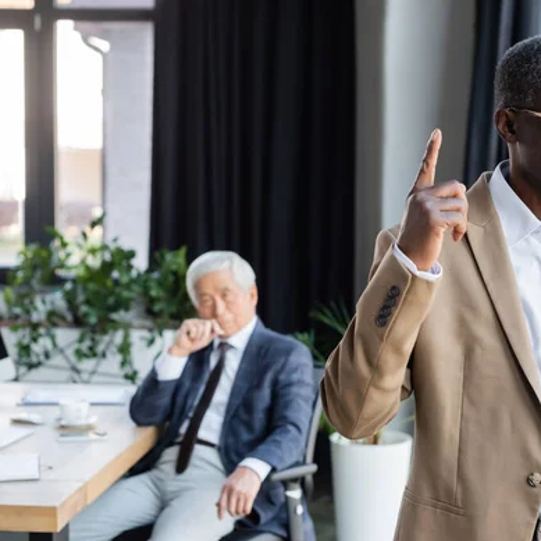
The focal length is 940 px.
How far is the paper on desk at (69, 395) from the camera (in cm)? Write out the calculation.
Endpoints: (23, 395), (132, 395)
True size ≈ 35.9 cm
Size in pixels = 132 − 23 = 109 px
Depth = focal length × true size / size in pixels = 940 × 35.9 / 109 = 309.6 cm
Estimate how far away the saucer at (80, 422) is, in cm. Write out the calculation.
Endpoints: (58, 421), (97, 420)
True size ≈ 11.3 cm
Size in pixels = √((97 − 58)² + (421 − 420)²) = 39 px
Depth = focal length × true size / size in pixels = 940 × 11.3 / 39 = 272.4 cm
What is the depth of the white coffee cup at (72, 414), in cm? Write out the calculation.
Endpoints: (59, 413), (89, 413)
True size ≈ 8.6 cm
Size in pixels = 89 − 59 = 30 px
Depth = focal length × true size / size in pixels = 940 × 8.6 / 30 = 269.5 cm
